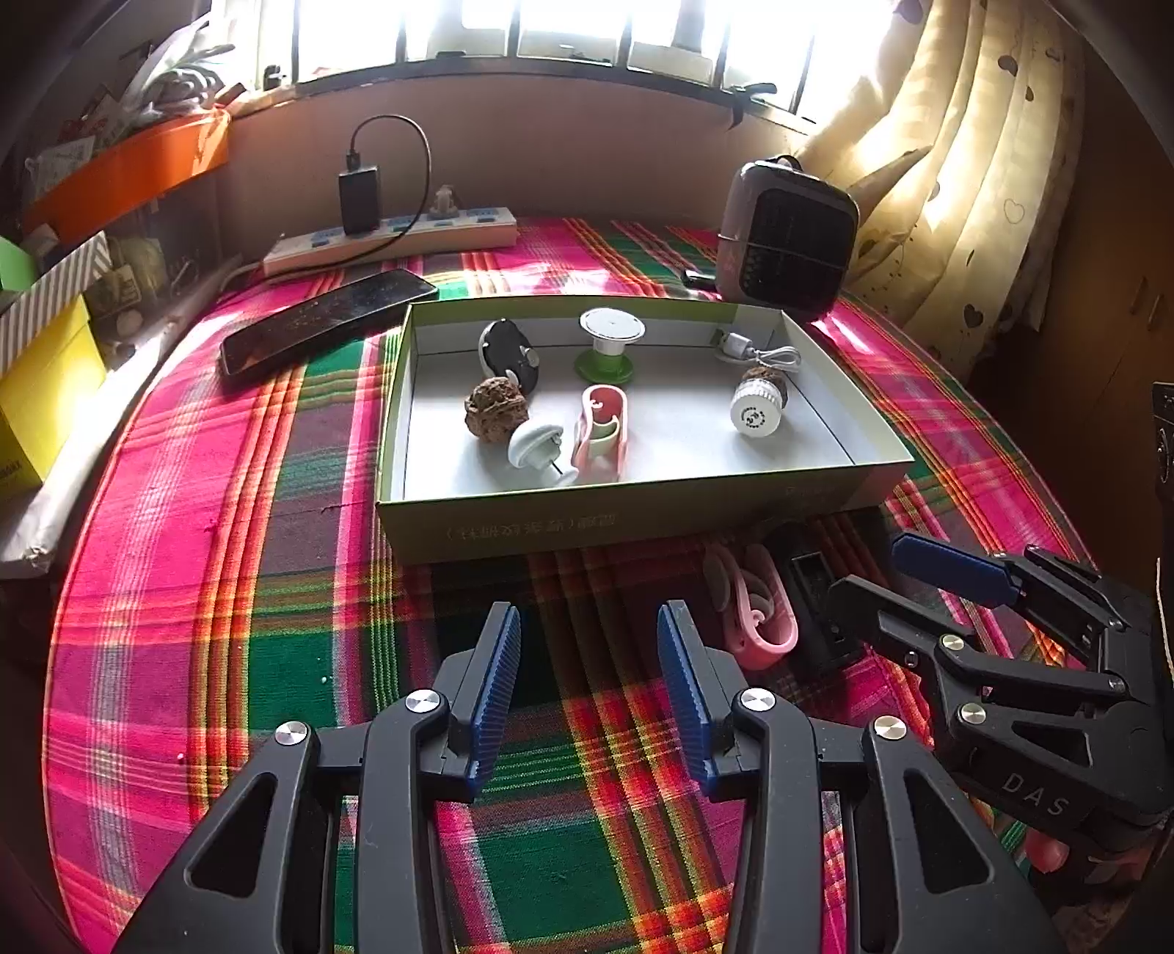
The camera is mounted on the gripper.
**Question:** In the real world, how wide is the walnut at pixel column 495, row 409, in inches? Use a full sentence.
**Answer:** The walnut at pixel column 495, row 409 is approximately 1.1 in in width.

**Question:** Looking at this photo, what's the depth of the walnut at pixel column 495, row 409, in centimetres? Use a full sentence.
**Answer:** From where the picture was taken, the walnut at pixel column 495, row 409 is about 18.2 cm away.

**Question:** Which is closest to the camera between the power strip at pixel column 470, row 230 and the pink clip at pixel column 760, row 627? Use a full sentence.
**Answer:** Measured from the camera, the closer of the power strip at pixel column 470, row 230 and the pink clip at pixel column 760, row 627 is the pink clip.

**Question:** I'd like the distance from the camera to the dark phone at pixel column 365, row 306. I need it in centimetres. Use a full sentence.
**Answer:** Looking through the camera, the dark phone at pixel column 365, row 306 is about 26.6 cm away.

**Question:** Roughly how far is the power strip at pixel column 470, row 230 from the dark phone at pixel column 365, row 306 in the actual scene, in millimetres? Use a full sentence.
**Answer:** The distance separating the power strip at pixel column 470, row 230 and the dark phone at pixel column 365, row 306 is roughly 162 mm.

